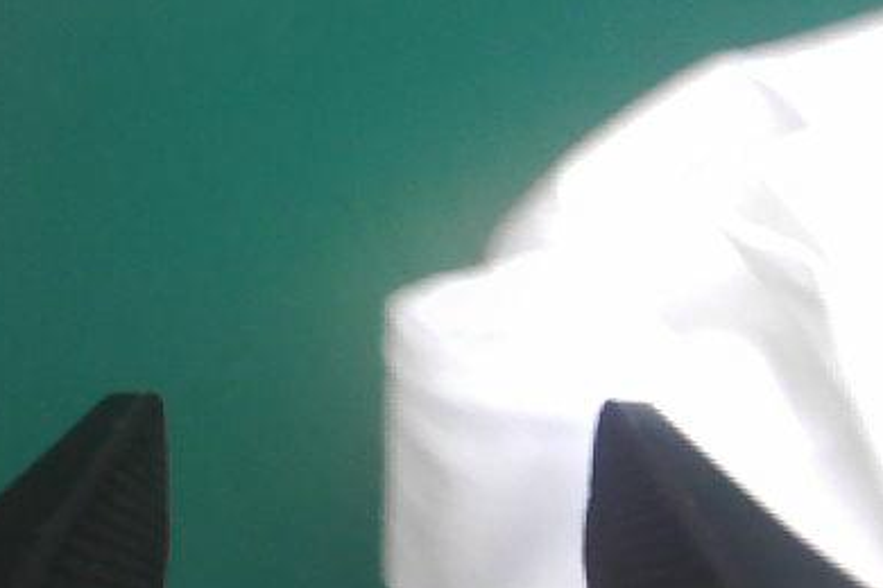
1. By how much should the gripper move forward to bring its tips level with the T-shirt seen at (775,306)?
4.1 in
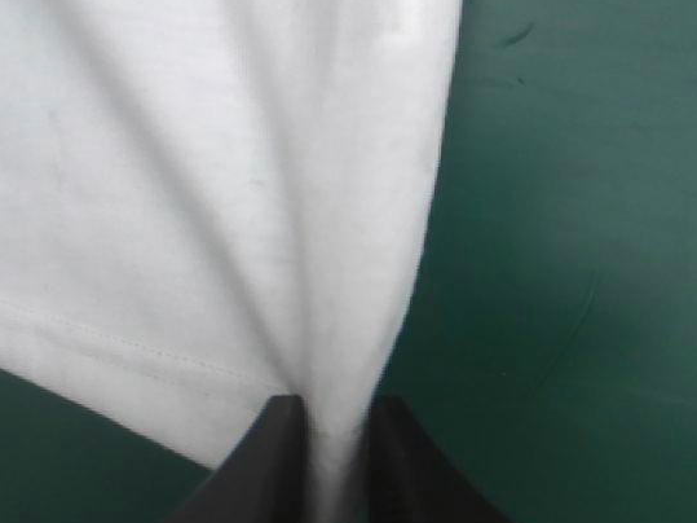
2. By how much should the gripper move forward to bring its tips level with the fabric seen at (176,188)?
2.4 in
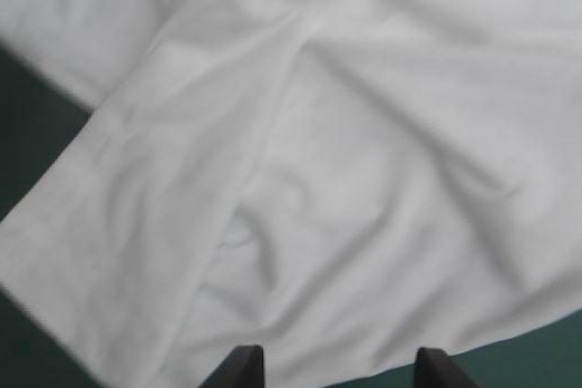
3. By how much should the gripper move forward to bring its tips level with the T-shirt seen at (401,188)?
6.3 in
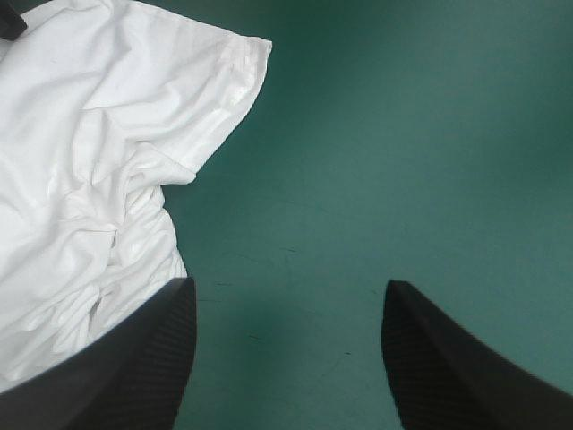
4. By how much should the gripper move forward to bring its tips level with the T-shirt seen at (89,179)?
9.3 in
